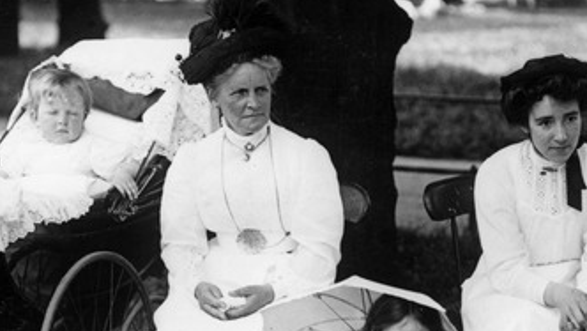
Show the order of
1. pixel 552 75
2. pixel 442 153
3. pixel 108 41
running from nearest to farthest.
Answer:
pixel 552 75 → pixel 108 41 → pixel 442 153

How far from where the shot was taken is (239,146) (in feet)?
16.7

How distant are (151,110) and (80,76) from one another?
353 mm

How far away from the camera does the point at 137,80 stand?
5.85m

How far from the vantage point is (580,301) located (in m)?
4.71

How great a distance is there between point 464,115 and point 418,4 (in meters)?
25.9

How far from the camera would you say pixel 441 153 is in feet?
38.6

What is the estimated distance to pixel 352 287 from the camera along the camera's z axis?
4.69 metres

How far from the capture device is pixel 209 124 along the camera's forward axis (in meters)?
5.70

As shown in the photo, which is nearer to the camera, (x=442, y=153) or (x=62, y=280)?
(x=62, y=280)

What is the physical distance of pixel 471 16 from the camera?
36.1 metres

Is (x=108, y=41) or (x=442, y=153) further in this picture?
(x=442, y=153)

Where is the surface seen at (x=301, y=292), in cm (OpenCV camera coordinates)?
(3, 42, 476)

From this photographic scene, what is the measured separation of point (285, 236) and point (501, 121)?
8250 mm

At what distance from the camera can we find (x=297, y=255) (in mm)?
5002

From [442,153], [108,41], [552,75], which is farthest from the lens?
[442,153]

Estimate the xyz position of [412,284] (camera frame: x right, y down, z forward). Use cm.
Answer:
(60, 60, 729)

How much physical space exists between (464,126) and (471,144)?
794 millimetres

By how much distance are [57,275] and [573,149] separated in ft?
6.12

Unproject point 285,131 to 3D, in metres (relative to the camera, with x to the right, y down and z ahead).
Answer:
(-0.03, -0.12, 5.14)

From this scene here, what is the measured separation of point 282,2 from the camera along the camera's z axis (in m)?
6.06

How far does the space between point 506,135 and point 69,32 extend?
832cm

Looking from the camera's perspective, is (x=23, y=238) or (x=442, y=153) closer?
(x=23, y=238)
